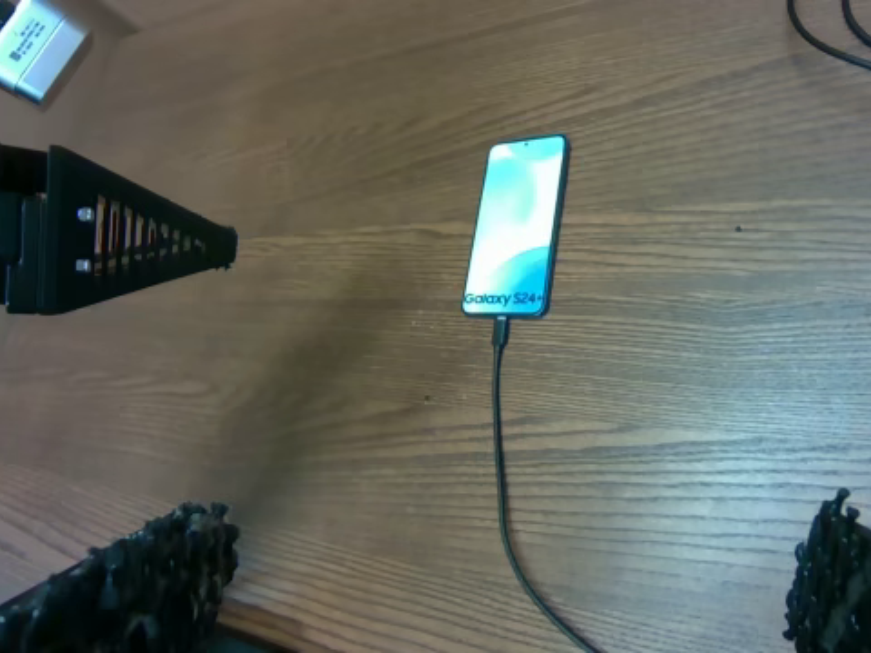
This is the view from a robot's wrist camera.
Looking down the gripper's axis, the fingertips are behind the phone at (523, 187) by 42.2 cm.
